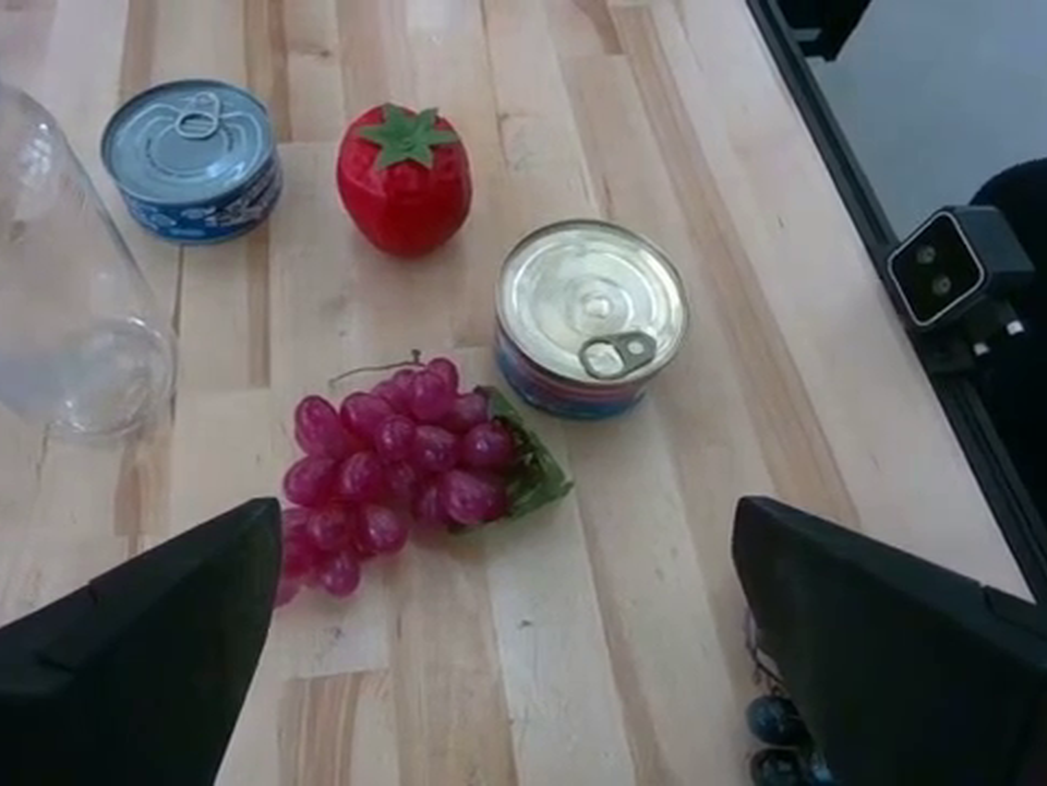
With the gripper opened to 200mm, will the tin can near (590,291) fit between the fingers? Yes.
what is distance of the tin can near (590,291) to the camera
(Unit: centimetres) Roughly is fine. The depth is 31cm.
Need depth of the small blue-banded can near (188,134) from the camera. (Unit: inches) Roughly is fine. It's 14in away.
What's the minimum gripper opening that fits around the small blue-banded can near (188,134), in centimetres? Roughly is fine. Somewhere near 8cm.
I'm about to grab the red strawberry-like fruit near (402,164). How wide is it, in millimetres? Around 61mm, I'd say.
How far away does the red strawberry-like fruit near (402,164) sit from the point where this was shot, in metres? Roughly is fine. It's roughly 0.32m from the lens.
